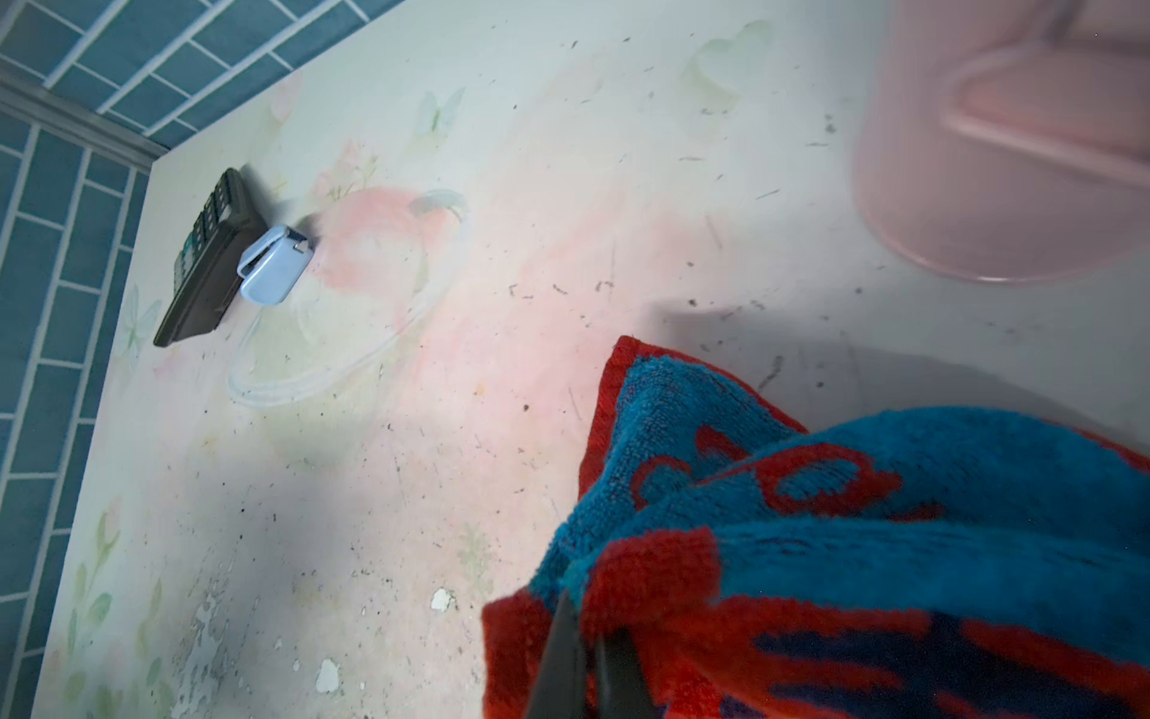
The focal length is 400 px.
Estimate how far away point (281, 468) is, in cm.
29.8
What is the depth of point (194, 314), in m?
0.352
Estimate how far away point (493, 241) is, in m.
0.243
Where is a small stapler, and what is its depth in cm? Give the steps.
Position in the image: (273, 263)
Edges: (247, 298), (295, 230)
Size in pixels = sqrt((295 - 247)^2 + (298 - 230)^2) = 83 px
Physical size: about 6.3 cm
Distance = focal length * physical size / size in pixels = 400 * 6.3 / 83 = 30.4 cm
